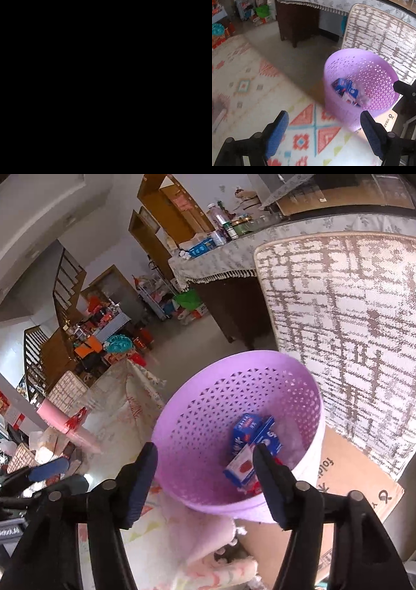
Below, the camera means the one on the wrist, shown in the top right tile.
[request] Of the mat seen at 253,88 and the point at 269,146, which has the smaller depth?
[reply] point at 269,146
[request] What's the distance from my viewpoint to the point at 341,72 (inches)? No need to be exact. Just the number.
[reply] 15
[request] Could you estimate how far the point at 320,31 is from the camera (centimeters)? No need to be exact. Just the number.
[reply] 175
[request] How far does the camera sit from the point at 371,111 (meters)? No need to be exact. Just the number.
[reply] 0.18
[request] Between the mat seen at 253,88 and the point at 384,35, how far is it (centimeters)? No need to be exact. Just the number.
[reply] 50
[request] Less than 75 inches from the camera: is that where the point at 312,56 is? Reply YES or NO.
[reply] YES.
